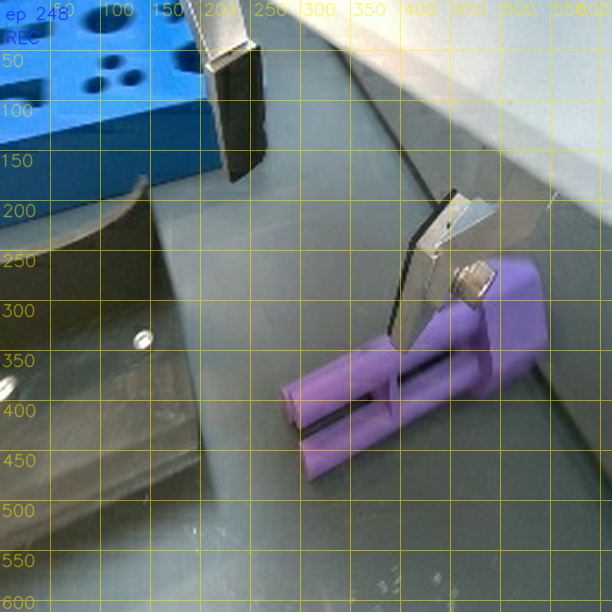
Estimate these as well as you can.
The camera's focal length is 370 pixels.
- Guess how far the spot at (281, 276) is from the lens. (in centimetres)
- 26.5 cm.
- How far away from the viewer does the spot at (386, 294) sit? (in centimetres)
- 26.2 cm.
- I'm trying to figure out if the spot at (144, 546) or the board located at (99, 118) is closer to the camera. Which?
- The spot at (144, 546).
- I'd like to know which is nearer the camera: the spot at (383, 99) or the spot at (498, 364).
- The spot at (498, 364).
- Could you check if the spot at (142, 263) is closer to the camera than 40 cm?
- Yes.
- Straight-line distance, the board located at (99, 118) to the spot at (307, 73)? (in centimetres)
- 21.9 cm.
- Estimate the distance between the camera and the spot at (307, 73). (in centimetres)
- 39.3 cm.
